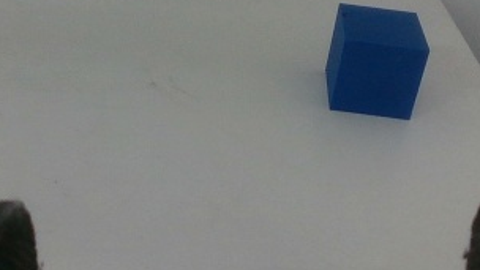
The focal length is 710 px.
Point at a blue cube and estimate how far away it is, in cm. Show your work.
Pixel: (378, 59)
Edges: (370, 114), (384, 10)
Span in the image = sqrt((384 - 370)^2 + (114 - 10)^2) = 105 px
True span ≈ 6.8 cm
Depth = focal length * true span / span in the image = 710 * 6.8 / 105 = 46.0 cm
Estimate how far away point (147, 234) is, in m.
0.341
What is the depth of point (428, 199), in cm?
39.1
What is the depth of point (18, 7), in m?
0.524
